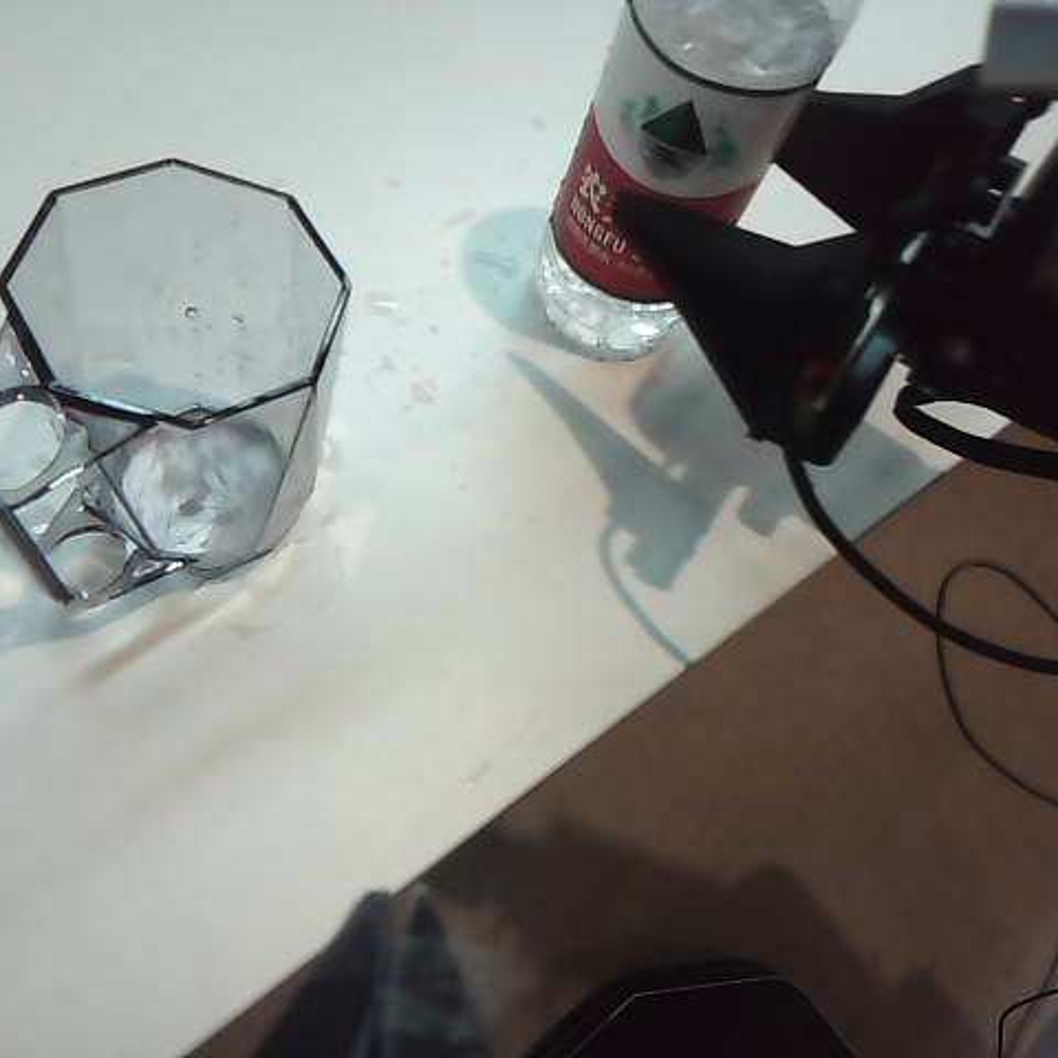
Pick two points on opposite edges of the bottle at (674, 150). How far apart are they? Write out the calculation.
Real size ~ 5.8 cm
Opposite edges: (592, 103), (751, 194)
Apparent size = sqrt((751 - 592)**2 + (194 - 103)**2) = 183 px
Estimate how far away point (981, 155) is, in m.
0.288
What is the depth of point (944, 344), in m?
0.301
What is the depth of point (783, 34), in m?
0.281
